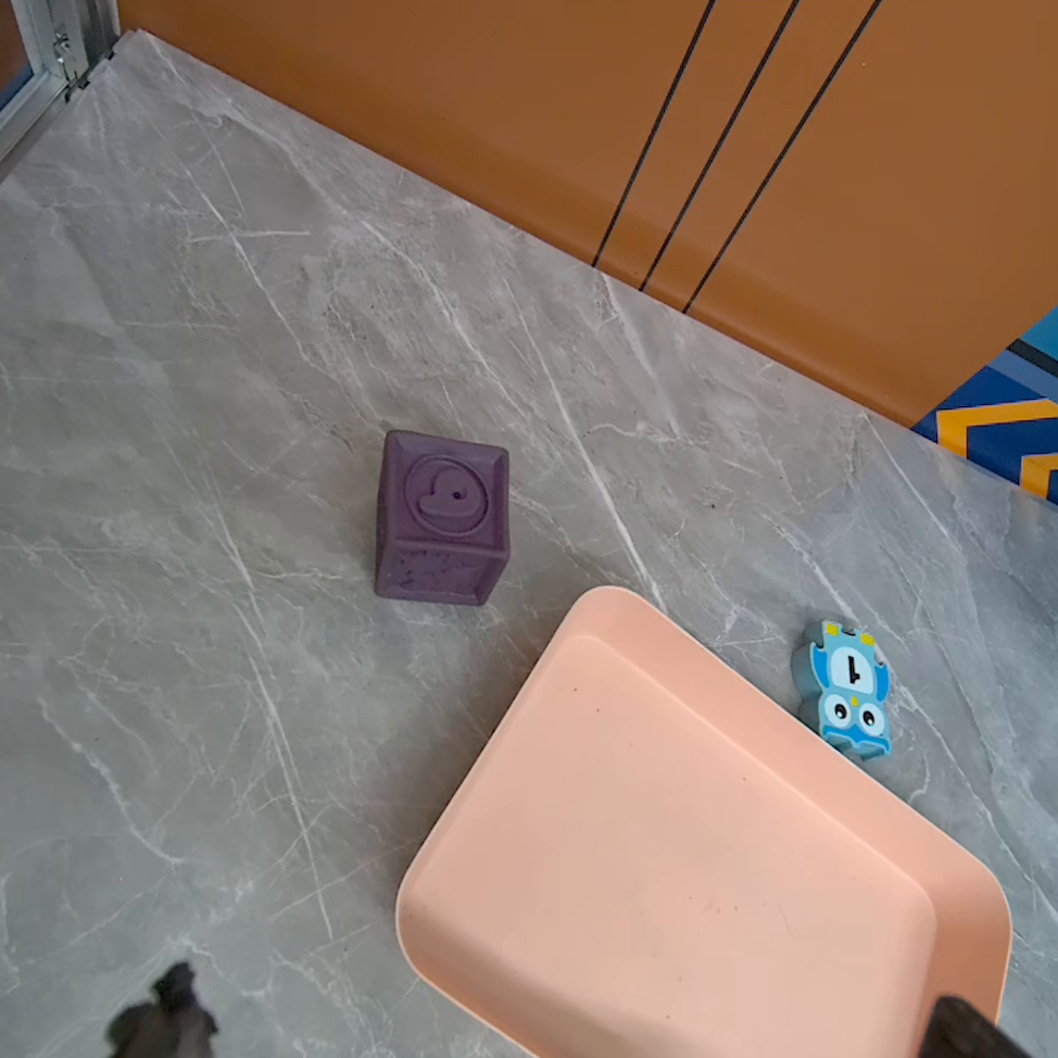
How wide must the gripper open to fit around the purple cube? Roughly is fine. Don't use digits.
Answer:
Six centimetres.
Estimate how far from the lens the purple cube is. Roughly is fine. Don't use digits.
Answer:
Thirty-two centimetres.
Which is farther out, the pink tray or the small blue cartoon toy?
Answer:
The small blue cartoon toy.
